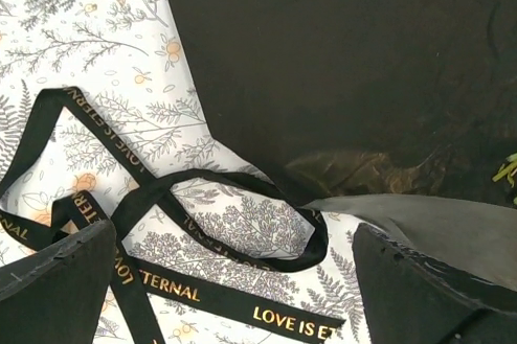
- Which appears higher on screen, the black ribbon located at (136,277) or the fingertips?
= the fingertips
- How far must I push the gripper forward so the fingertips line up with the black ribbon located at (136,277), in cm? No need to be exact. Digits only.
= 8
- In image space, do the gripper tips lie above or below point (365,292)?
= above
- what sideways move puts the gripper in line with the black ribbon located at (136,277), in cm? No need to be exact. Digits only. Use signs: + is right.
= -8
